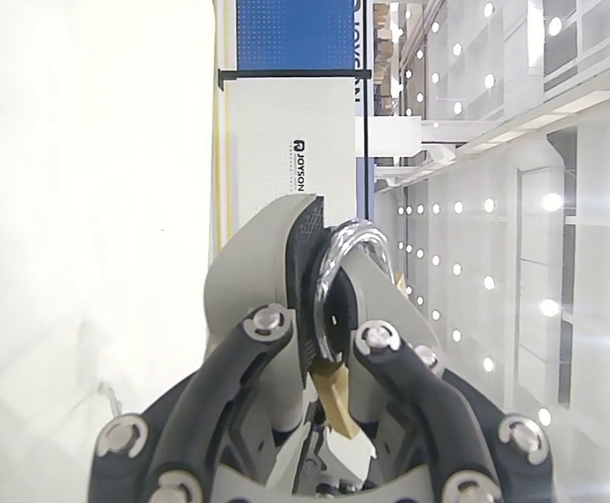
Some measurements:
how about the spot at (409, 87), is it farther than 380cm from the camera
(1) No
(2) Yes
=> 2
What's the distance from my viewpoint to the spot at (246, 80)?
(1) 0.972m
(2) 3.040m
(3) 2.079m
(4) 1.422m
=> 2
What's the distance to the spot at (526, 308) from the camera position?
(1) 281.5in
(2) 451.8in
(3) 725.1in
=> 1
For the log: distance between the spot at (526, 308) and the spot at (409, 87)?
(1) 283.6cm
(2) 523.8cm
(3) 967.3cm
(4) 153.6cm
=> 2
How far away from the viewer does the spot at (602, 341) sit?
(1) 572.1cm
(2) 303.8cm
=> 1
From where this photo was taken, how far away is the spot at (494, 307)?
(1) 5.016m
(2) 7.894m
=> 2
